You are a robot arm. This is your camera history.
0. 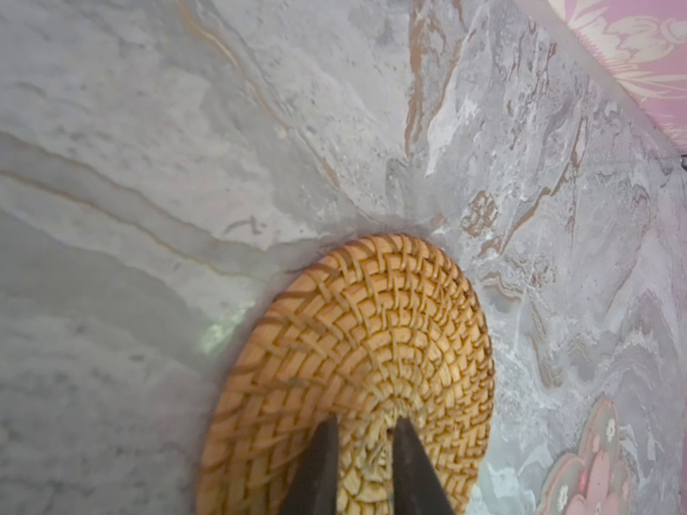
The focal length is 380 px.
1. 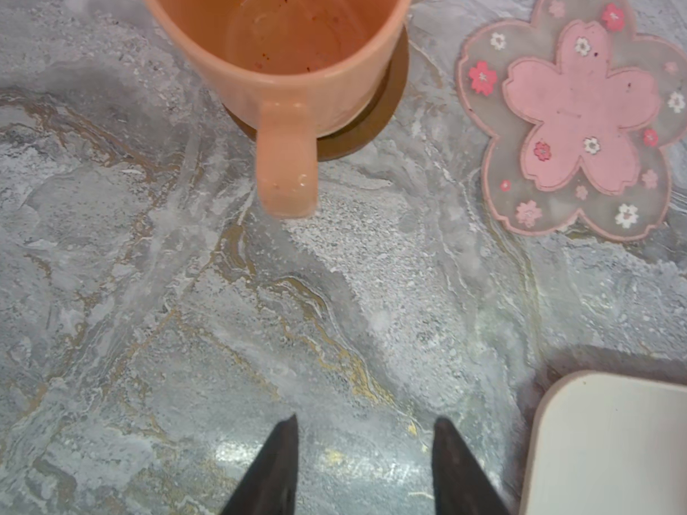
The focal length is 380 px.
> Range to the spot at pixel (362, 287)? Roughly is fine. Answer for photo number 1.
22 centimeters
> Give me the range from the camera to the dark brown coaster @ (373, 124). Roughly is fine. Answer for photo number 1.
20 centimeters
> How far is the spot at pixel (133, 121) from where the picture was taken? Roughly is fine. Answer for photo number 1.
21 centimeters
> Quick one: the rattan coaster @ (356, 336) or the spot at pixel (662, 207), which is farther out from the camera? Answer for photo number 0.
the spot at pixel (662, 207)
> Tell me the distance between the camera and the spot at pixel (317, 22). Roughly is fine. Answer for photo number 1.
19 centimeters
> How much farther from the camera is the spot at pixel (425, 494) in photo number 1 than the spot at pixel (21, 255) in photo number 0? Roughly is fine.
16 centimeters
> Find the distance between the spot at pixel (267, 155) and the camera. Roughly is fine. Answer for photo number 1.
12 centimeters
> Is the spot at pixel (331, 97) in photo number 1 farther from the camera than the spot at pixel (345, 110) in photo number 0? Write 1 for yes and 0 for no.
1
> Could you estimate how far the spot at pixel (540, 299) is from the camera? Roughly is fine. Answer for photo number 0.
18 centimeters
